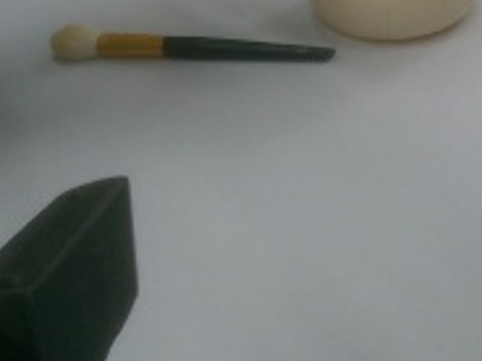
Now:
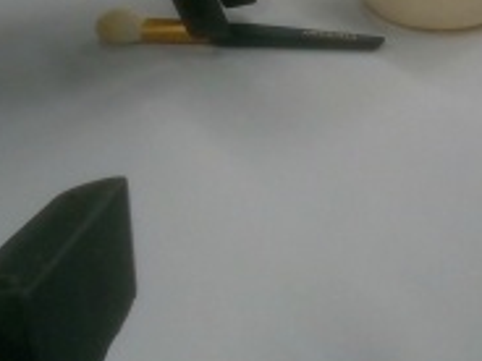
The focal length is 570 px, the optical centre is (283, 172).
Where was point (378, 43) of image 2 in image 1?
[330, 54]
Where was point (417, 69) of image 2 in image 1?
[368, 78]
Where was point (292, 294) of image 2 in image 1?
[246, 302]
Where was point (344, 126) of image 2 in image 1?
[297, 136]
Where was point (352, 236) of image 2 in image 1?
[305, 243]
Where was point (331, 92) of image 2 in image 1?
[285, 103]
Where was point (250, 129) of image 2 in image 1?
[205, 141]
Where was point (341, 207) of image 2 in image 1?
[294, 216]
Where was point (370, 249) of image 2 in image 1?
[322, 256]
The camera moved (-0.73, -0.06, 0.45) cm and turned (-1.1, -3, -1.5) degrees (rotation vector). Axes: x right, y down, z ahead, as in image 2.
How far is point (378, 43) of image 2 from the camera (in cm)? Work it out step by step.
In image 1: (330, 54)
Lens distortion: small
Without the rotation = (330, 54) rotated by (1.1, 3, 1.5) degrees = (364, 43)
Parallax in x = 364 − 378 = -14 px
Pixels from centre = 364 − 283 = 81 px
Depth = (focal length × move right − pixels from centre × move ahead) ÷ parallax = (570 × (-0.73) − 81 × 0.45) ÷ (-14) = (-416.1 − 36.45) ÷ (-14) = -452.55 ÷ (-14) = 32.3 cm
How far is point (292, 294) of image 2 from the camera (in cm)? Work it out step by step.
In image 1: (246, 302)
Lens distortion: small
Without the rotation = (246, 302) rotated by (1.1, 3, 1.5) degrees = (273, 290)
Parallax in x = 273 − 292 = -19 px
Pixels from centre = 273 − 283 = -10 px
Depth = (focal length × move right − pixels from centre × move ahead) ÷ parallax = (570 × (-0.73) − (-10) × 0.45) ÷ (-19) = (-416.1 − (-4.5)) ÷ (-19) = -411.6 ÷ (-19) = 21.7 cm
